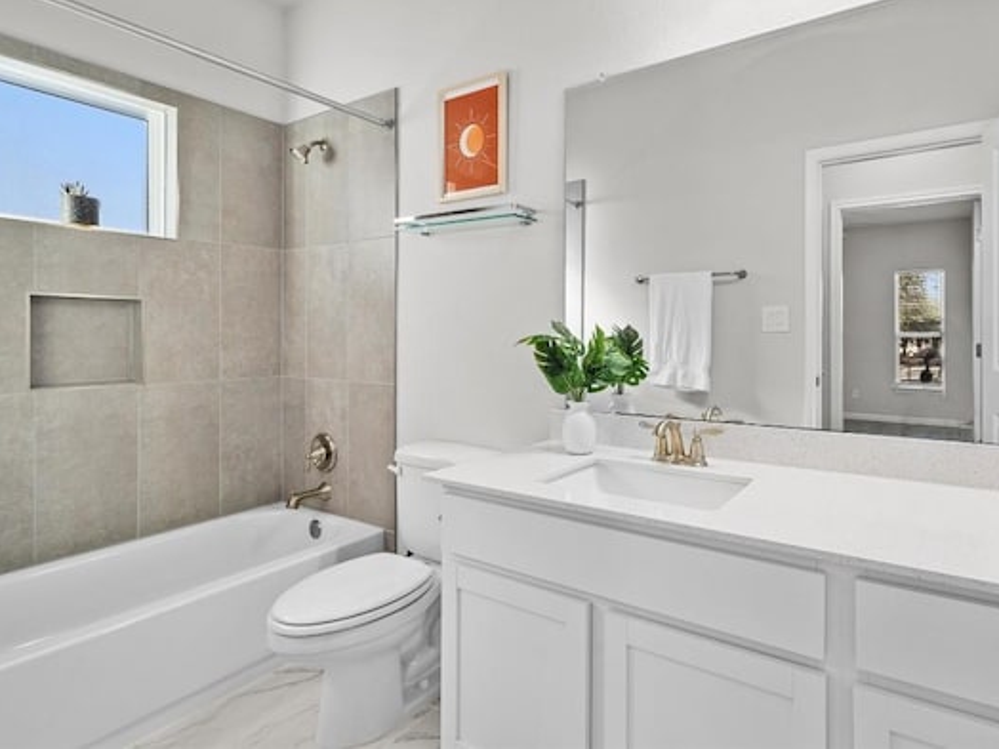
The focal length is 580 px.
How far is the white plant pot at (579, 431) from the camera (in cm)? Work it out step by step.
Edge pixels: (579, 402), (579, 455)
Real size ≈ 14.7 cm
Apparent size = 455 - 402 = 53 px
Depth = focal length · real size / apparent size = 580 · 14.7 / 53 = 160.9 cm
